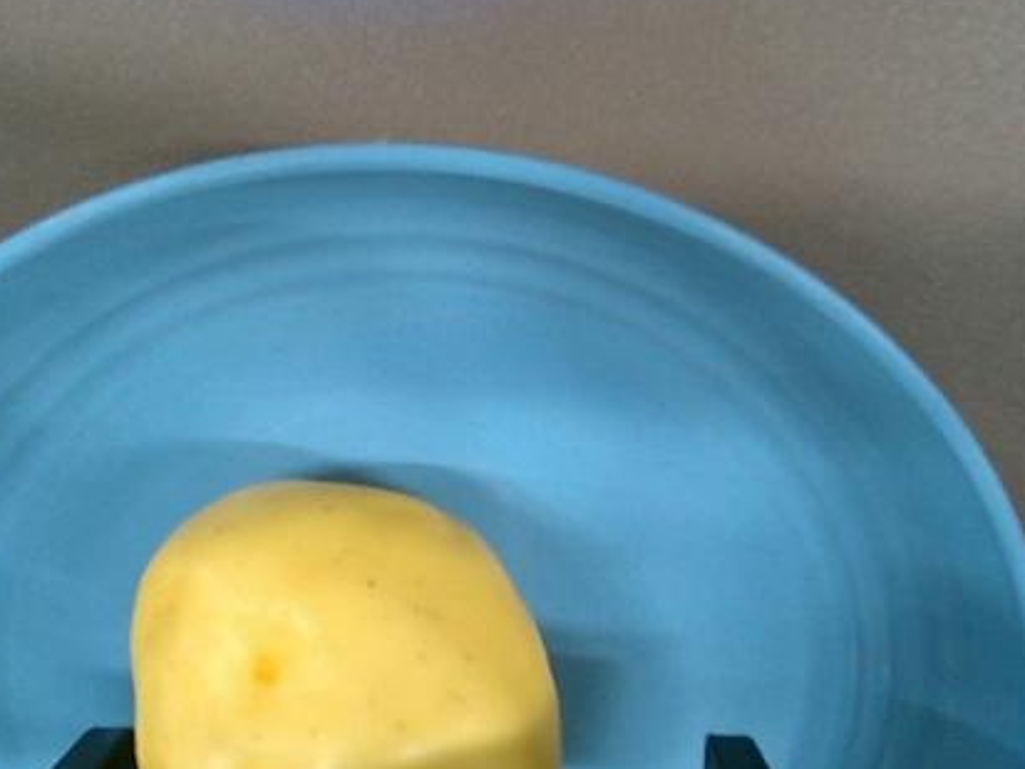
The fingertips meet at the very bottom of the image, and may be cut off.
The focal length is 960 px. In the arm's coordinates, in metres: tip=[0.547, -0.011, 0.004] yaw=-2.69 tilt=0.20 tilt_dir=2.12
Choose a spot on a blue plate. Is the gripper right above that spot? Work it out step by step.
Blue plate: at (753, 532)
Spot straight below the gripper: (429, 755)
Gap right in the picture ~ 0.052 m
Gap up in the picture ~ 0.041 m
Picture right, in the arm's axes = (cos(yaw), sin(yaw)) = (cos(-2.69), sin(-2.69)) = (-0.900, -0.436)
Picture up, in the arm's axes = (-sin(yaw), cos(yaw)) = (0.436, -0.900)
Move = gap right * picture right + gap up * picture up = 0.052 * (-0.900, -0.436) + 0.041 * (0.436, -0.900) = (-0.029, -0.060) m
Goal = tip + move = (0.547, -0.011) + (-0.029, -0.060) = (0.518, -0.071) m
Length of the move = sqrt((-0.029)**2 + (-0.060)**2) = 0.067 m
Lined up (within 0.02 m)? 0.067 >= 0.02, so no
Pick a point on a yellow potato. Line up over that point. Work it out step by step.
Yellow potato: at (346, 698)
Spot straight below the gripper: (429, 755)
Gap right in the picture ~ -0.008 m
Gap up in the picture ~ 0.035 m
Picture right, in the arm's axes = (cos(yaw), sin(yaw)) = (cos(-2.69), sin(-2.69)) = (-0.900, -0.436)
Picture up, in the arm's axes = (-sin(yaw), cos(yaw)) = (0.436, -0.900)
Move = gap right * picture right + gap up * picture up = -0.008 * (-0.900, -0.436) + 0.035 * (0.436, -0.900) = (0.022, -0.028) m
Goal = tip + move = (0.547, -0.011) + (0.022, -0.028) = (0.569, -0.039) m
Length of the move = sqrt(0.022**2 + (-0.028)**2) = 0.036 m
Lined up before the move (within 0.02 m)? 0.036 >= 0.02, so no
